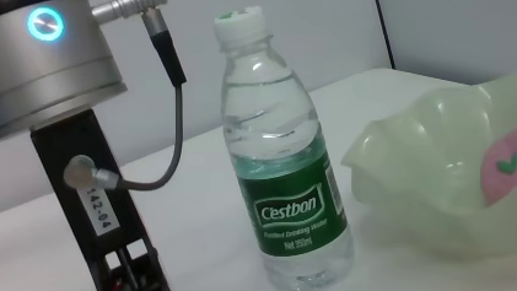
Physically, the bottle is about 17.8cm in length.
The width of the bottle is 5.8cm.
